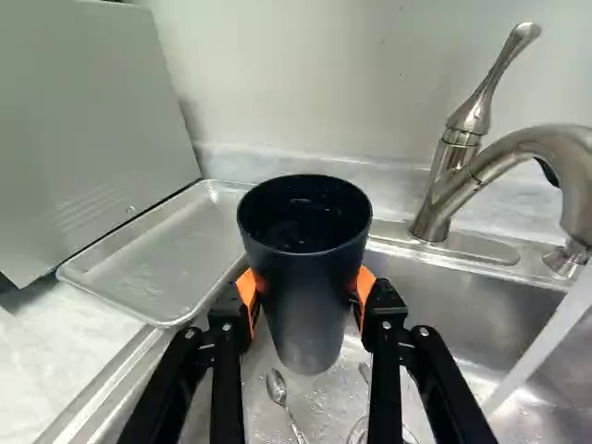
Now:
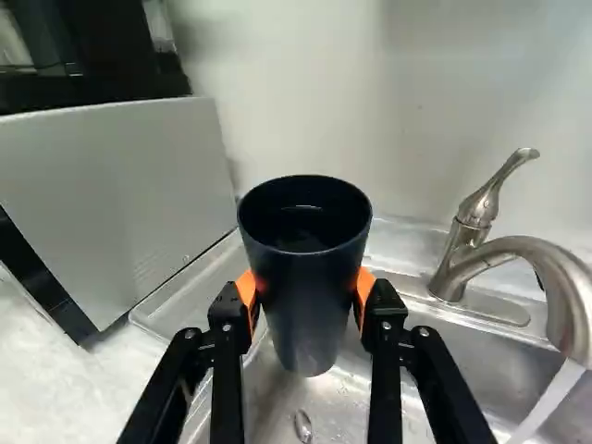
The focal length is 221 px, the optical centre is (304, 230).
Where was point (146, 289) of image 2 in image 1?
[79, 243]
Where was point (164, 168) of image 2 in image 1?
[85, 90]
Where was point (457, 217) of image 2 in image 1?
[443, 138]
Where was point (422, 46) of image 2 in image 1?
out of view
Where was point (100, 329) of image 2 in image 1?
[20, 287]
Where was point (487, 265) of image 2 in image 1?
[479, 184]
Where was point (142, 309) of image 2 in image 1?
[76, 265]
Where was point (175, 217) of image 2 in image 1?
[109, 157]
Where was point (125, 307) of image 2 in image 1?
[53, 262]
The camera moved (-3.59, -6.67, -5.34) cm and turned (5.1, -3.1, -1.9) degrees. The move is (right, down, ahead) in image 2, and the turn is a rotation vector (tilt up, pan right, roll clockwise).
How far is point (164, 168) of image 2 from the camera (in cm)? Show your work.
Match in image 1: (85, 90)
Lens distortion: too large to triangulate
Depth by eye ~ 37.1 cm
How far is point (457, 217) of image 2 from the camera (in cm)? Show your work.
Match in image 1: (443, 138)
Lens distortion: small
Without the rotation = (443, 138) rotated by (-5.1, 3.1, 1.9) degrees = (458, 162)
Disparity in y = 162 - 217 = -55 px
Pixels from centre = 162 - 230 = -68 px
Depth = (focal length * move down - pixels from centre * move ahead) / disparity = (221 * (-6.67) - (-68) * (-5.34)) / (-55) = (-1474.07 - 363.12) / (-55) = -1837.19 / (-55) = 33.4 cm
